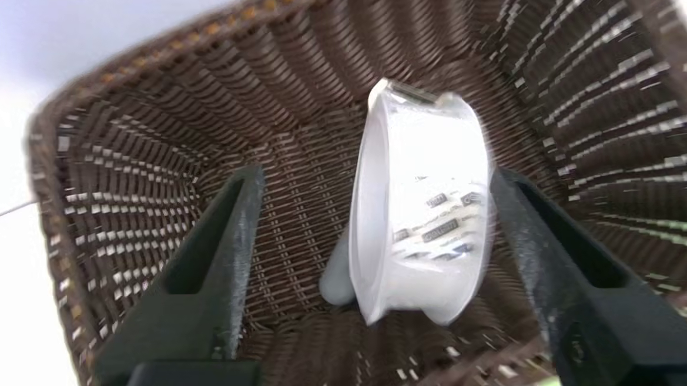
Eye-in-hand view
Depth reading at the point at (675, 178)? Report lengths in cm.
15.9 cm

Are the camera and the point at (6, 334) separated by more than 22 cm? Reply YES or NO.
YES

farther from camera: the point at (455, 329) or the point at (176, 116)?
the point at (176, 116)

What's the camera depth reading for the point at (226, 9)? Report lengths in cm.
17.6 cm

